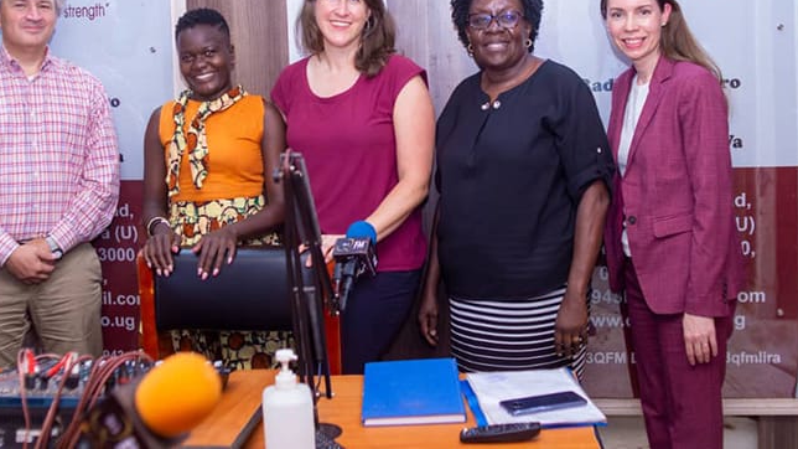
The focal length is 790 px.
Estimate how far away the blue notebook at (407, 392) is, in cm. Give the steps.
Opposite edges: (361, 398), (462, 392)
Physical size across the view: about 19.2 cm
Size in the image = sqrt((462 - 361)^2 + (398 - 392)^2) = 101 px
Depth = focal length * physical size / size in the image = 790 * 19.2 / 101 = 150.2 cm
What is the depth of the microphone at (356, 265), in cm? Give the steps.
Opposite edges: (364, 220), (338, 311)
Physical size across the view: about 18.1 cm
Size in the image = sqrt((364 - 338)^2 + (311 - 220)^2) = 95 px
Depth = focal length * physical size / size in the image = 790 * 18.1 / 95 = 150.5 cm
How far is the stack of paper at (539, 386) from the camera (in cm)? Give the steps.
Opposite edges: (476, 419), (604, 414)
Physical size across the view: about 24.5 cm
Size in the image = sqrt((604 - 476)^2 + (419 - 414)^2) = 128 px
Depth = focal length * physical size / size in the image = 790 * 24.5 / 128 = 151.2 cm
